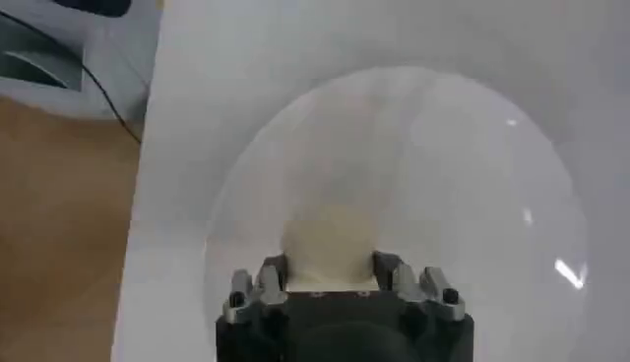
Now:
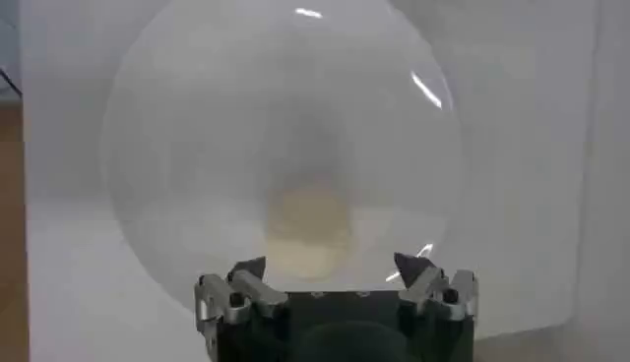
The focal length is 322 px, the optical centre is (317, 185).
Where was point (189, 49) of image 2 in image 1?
[303, 147]
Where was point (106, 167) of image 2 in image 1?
[203, 263]
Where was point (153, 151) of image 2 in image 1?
[249, 249]
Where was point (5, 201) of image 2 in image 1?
[88, 206]
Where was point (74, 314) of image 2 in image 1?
out of view
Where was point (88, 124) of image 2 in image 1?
[190, 210]
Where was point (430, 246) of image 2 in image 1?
out of view
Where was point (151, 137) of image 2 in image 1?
[250, 234]
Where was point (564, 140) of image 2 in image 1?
out of view
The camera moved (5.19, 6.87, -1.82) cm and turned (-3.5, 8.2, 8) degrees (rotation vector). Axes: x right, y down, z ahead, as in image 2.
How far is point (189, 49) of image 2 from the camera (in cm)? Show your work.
In image 1: (303, 147)
Lens distortion: small
Corrected for the turn = (303, 147) rotated by (3.5, -8.2, -8) degrees = (249, 132)
Shift in y = 132 - 49 = 83 px
Pixels from centre = 132 - 185 = -53 px
Depth = (focal length * move down - pixels from centre * move ahead) / shift = (322 * 6.87 - (-53) * (-1.82)) / 83 = (2212.14 - 96.46) / 83 = 2115.68 / 83 = 25.5 cm
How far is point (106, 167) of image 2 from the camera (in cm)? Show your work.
In image 1: (203, 263)
Lens distortion: small
Corrected for the turn = (203, 263) rotated by (3.5, -8.2, -8) degrees = (162, 266)
Shift in y = 266 - 167 = 99 px
Pixels from centre = 266 - 185 = 81 px
Depth = (focal length * move down - pixels from centre * move ahead) / shift = (322 * 6.87 - 81 * (-1.82)) / 99 = (2212.14 - (-147.42)) / 99 = 2359.56 / 99 = 23.8 cm
